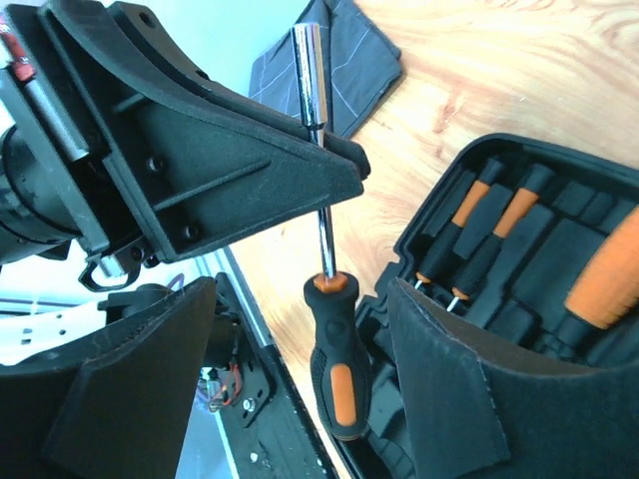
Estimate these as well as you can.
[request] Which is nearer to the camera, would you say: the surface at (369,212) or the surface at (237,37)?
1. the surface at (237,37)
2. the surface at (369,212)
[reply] 2.
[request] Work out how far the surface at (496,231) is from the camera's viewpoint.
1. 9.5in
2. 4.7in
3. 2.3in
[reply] 1.
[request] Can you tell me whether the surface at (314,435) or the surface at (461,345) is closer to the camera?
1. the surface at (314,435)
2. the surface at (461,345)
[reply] 2.
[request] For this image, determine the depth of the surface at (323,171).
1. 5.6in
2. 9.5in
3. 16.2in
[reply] 1.
